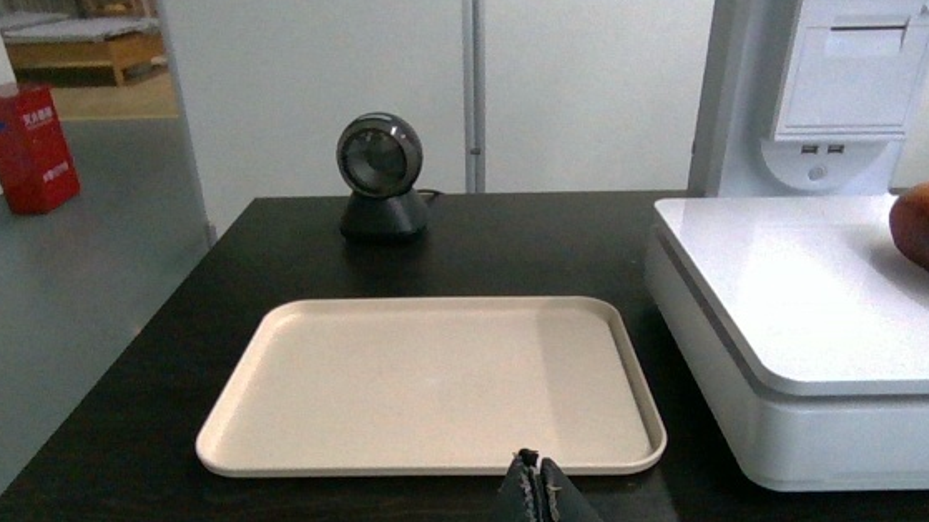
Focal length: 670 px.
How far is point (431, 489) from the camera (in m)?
0.409
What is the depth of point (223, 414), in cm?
46.4
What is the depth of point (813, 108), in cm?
58.3
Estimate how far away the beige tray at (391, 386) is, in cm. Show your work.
Real size: about 30.1 cm
Edges: (224, 388), (645, 384)
Size in the image = sqrt((645 - 224)^2 + (388 - 384)^2) = 421 px
Depth = focal length * real size / size in the image = 670 * 30.1 / 421 = 47.9 cm
